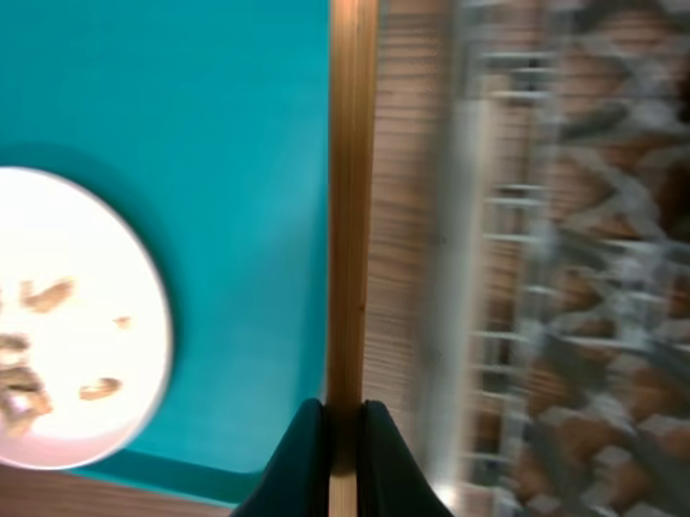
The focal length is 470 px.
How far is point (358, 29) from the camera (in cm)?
7.9
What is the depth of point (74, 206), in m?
0.28
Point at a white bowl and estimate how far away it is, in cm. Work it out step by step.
Pixel: (49, 236)
Edges: (28, 170), (28, 467)
Size in pixels = 467 − 170 = 297 px
Physical size ≈ 18.7 cm
Distance from the camera = focal length × physical size / size in pixels = 470 × 18.7 / 297 = 29.6 cm
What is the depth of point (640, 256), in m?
0.24
